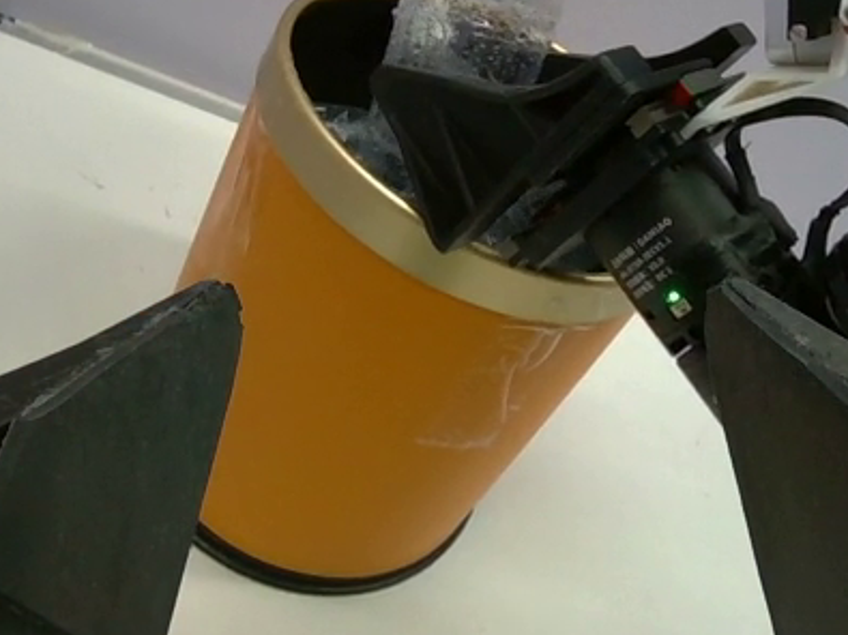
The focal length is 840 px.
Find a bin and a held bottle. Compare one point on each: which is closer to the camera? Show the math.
Bin: at (361, 387), depth: about 36.9 cm
Held bottle: at (484, 22), depth: about 31.5 cm
Comparison: 31.5 < 36.9
Closer: held bottle
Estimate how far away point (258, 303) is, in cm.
37.5
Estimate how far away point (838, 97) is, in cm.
77.5
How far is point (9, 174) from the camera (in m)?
0.574
